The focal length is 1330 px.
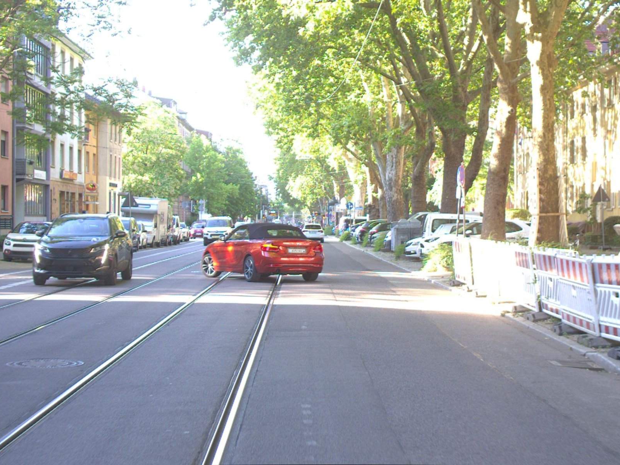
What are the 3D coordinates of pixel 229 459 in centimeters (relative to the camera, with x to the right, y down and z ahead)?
(-51, 142, 838)

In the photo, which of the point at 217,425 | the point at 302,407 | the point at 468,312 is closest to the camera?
the point at 217,425

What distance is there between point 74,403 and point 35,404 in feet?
1.05

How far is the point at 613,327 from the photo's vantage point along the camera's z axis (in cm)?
1623

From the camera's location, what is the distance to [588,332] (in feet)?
57.2

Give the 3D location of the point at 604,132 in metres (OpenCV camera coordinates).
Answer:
(17.66, -5.97, 79.42)

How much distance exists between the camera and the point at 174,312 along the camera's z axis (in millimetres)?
21039

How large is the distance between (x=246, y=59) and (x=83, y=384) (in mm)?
52598

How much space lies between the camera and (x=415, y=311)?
2234cm

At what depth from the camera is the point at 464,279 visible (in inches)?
1231

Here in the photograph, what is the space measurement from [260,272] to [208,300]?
7.41m

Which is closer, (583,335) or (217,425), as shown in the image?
(217,425)

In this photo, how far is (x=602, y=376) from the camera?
14.1 m

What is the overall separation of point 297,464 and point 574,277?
10537 millimetres

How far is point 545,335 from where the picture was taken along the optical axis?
18916 mm

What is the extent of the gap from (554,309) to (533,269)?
4.20ft

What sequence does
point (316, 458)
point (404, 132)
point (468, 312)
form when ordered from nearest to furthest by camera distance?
point (316, 458)
point (468, 312)
point (404, 132)

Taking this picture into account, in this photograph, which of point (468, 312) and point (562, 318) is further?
point (468, 312)

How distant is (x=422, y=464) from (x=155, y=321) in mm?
11474

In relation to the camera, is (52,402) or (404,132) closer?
(52,402)

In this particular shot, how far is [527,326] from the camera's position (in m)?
20.2

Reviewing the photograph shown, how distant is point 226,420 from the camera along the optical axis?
10113mm

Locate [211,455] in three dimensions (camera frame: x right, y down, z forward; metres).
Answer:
(-0.64, 1.43, 8.59)
